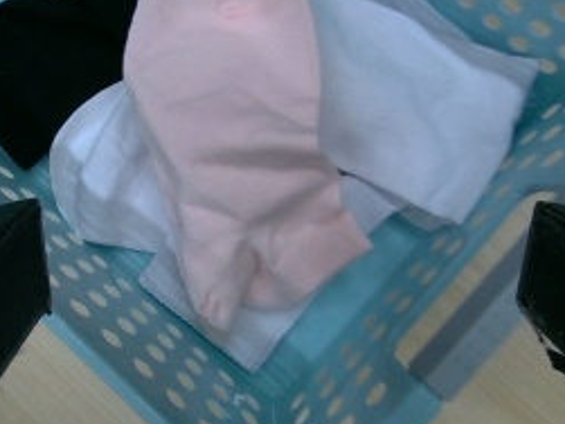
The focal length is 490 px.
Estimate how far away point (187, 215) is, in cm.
18.7
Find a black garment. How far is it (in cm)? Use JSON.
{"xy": [37, 57], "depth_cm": 23.5}
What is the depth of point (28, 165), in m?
0.234
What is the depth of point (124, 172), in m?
0.227
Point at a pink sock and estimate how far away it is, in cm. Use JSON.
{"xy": [219, 66], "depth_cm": 19.0}
